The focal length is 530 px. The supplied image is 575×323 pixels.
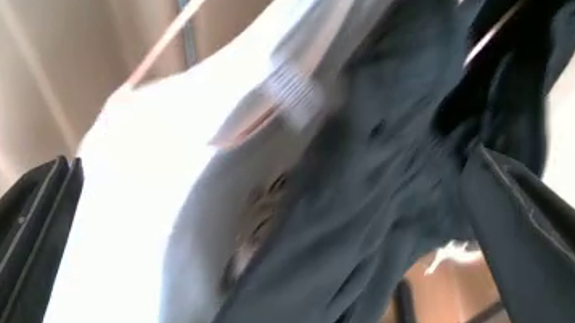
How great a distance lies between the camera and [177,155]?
0.304m

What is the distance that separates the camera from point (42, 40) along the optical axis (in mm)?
619

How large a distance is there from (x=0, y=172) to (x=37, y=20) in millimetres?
386

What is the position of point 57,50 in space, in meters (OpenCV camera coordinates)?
(-0.286, -0.138, 0.635)

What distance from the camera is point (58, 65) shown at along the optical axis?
0.654 metres

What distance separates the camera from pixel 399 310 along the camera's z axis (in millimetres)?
1270

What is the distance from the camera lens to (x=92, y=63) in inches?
25.74

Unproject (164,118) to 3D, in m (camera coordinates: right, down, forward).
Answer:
(-0.067, -0.024, 0.283)

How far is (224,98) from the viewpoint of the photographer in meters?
0.313

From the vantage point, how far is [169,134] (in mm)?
291

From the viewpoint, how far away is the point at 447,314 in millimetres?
1283

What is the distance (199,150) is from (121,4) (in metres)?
0.338

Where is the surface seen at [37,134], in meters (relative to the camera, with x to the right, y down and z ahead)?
(-0.384, -0.043, 0.776)

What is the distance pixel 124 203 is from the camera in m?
0.296
